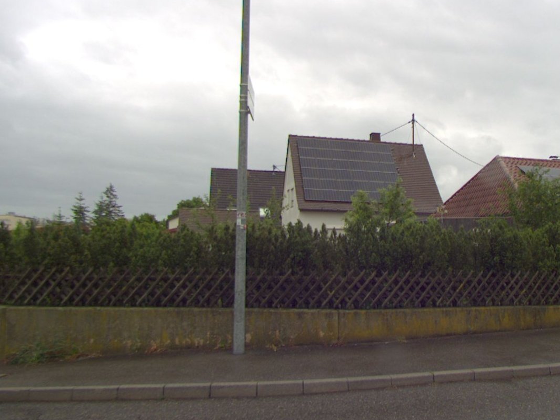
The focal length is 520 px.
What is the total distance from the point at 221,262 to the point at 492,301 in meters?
4.73

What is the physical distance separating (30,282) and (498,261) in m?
7.32

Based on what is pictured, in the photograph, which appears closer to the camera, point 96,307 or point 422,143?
point 96,307

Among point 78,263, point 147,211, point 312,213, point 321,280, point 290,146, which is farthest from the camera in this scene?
point 147,211

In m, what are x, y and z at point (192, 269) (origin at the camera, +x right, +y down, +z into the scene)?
(-1.29, 0.86, 8.04)

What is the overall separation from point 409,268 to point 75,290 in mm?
5111

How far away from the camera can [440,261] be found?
26.6ft

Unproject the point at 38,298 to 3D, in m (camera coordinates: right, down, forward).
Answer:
(-3.64, 1.30, 8.45)

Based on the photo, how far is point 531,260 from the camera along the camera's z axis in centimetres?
863

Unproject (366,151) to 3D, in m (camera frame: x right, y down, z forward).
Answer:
(5.67, -3.69, 33.89)

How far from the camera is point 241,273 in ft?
24.3

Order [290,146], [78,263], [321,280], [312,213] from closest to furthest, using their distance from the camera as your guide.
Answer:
[321,280] < [78,263] < [312,213] < [290,146]

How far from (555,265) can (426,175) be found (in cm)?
2544

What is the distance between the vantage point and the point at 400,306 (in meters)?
7.95

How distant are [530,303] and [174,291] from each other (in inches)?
240

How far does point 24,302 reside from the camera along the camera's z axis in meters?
8.38

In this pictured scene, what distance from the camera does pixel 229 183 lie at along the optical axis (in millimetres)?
53221

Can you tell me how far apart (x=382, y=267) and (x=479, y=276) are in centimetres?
165

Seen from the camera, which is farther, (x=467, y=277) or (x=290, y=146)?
(x=290, y=146)

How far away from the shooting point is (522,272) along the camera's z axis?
333 inches

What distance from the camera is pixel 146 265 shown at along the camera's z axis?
8395 mm

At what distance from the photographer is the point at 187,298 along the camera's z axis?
8.24m

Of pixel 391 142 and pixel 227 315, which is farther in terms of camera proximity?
pixel 391 142
